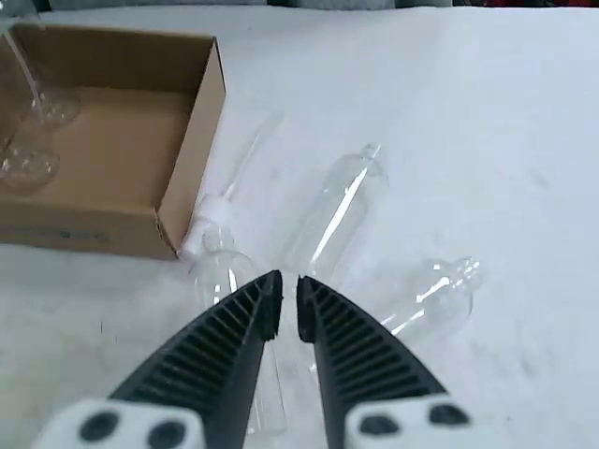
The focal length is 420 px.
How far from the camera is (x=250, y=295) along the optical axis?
12.5 cm

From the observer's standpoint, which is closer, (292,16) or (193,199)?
(193,199)

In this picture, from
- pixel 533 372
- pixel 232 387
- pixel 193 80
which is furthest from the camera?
pixel 193 80

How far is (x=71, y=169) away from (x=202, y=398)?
0.936 ft

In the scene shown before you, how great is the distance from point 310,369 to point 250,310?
132 millimetres

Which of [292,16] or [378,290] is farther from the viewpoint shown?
[292,16]

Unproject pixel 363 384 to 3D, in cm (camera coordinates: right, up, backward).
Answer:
(1.2, -3.4, -8.9)

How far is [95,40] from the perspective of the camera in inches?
12.50

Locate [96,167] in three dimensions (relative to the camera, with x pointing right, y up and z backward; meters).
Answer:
(-0.156, 0.042, -0.314)

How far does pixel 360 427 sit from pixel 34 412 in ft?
0.730

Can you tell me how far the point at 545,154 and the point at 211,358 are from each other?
12.96 inches

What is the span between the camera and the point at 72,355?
238 millimetres

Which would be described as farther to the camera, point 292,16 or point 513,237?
point 292,16

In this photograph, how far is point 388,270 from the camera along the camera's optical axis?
0.273 m

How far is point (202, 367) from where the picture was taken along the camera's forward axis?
9.2 cm

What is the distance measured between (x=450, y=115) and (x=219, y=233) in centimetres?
21.7

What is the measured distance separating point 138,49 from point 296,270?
0.209 meters

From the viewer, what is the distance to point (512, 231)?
29.3cm

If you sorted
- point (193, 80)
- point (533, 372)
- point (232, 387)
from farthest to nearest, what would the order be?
point (193, 80) → point (533, 372) → point (232, 387)

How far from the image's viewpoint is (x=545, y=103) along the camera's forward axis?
369mm

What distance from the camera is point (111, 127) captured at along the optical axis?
0.335 metres

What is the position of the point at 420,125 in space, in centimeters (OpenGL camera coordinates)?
(9.3, 8.1, -34.7)

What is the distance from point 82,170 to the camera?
31.2 cm
